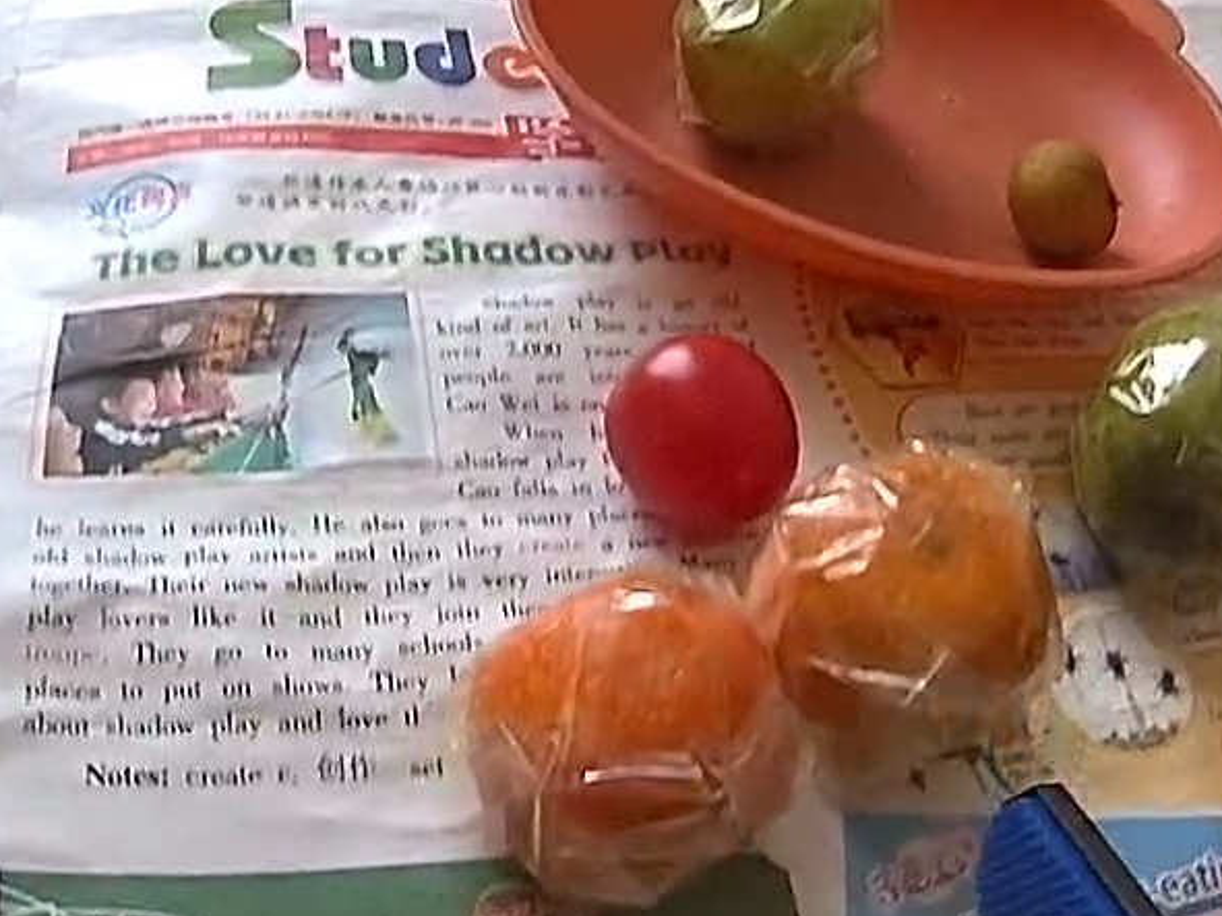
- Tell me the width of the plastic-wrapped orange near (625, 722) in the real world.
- It's about 36 millimeters across.
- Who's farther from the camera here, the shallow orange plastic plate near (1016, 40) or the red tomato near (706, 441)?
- I'd go with the shallow orange plastic plate.
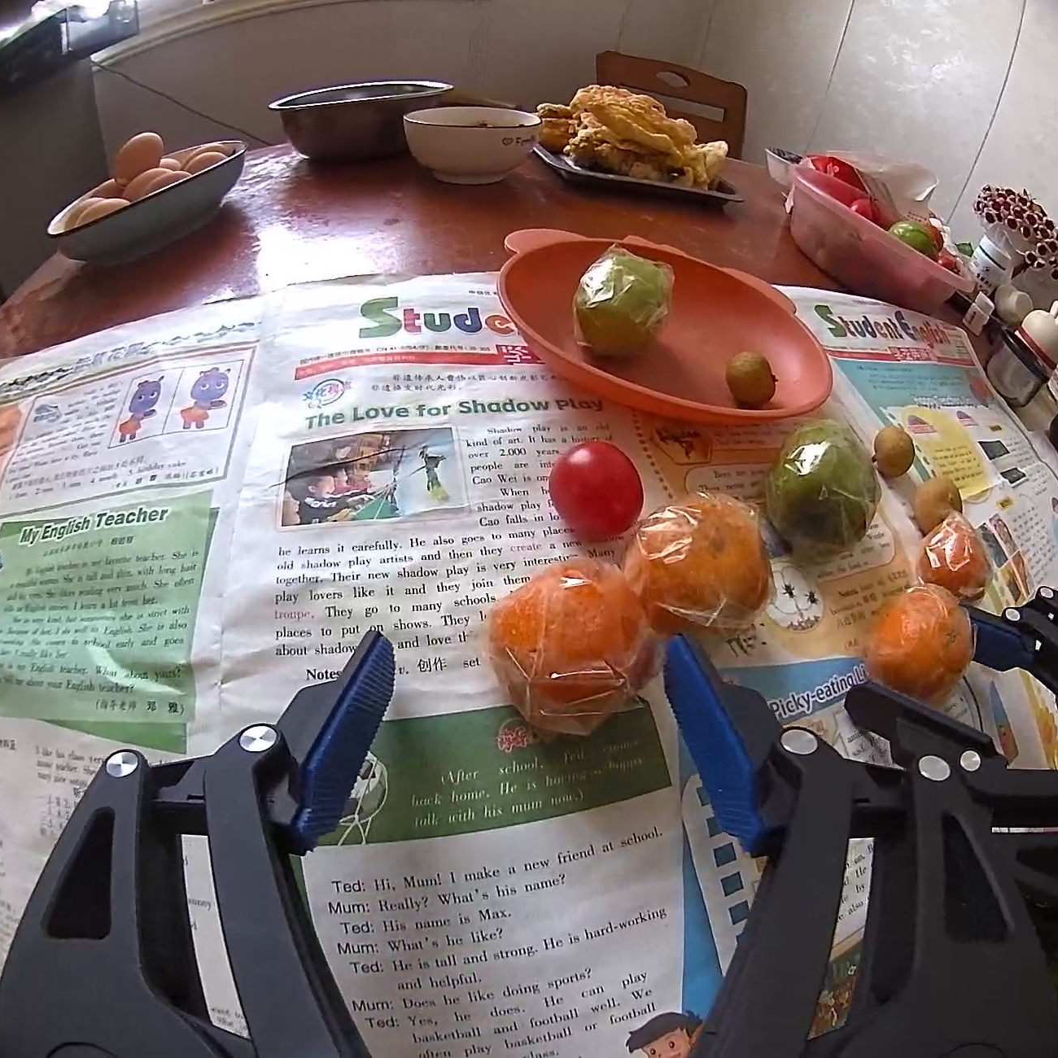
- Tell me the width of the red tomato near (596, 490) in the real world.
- It's about 27 millimeters across.
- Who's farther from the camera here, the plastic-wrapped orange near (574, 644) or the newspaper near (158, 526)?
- I'd go with the newspaper.
